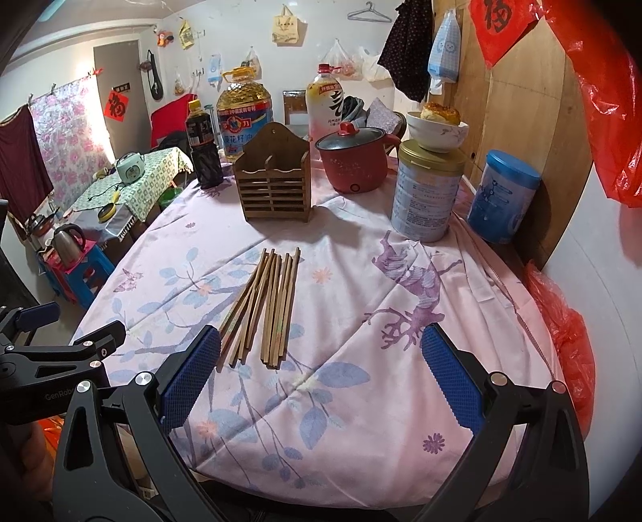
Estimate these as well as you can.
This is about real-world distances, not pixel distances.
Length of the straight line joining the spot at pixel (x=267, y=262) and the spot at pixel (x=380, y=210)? Roughly 10.8 in.
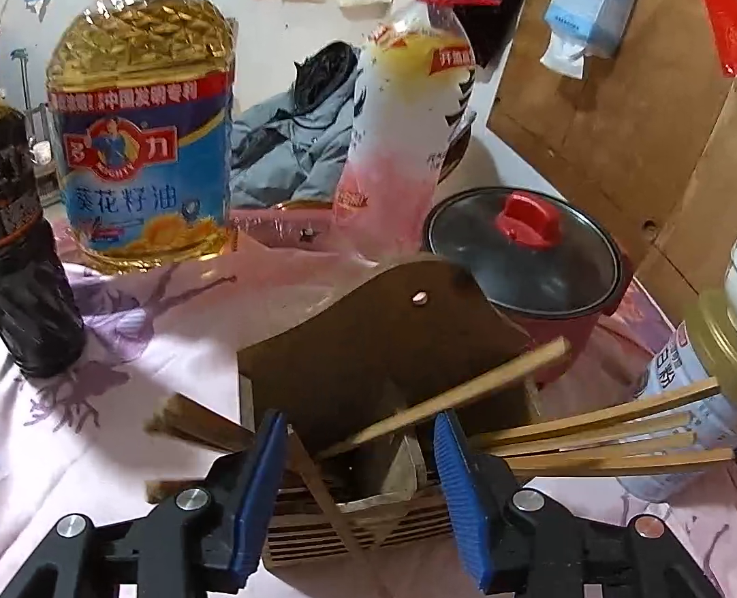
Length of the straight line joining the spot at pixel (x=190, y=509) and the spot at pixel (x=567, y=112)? Roughly 37.8 in.
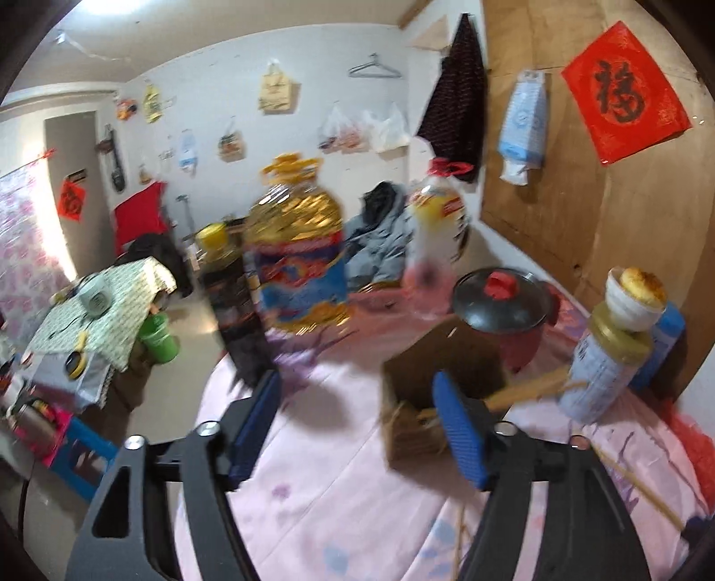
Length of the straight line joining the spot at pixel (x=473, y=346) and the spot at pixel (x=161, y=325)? Roughly 67.7 in.
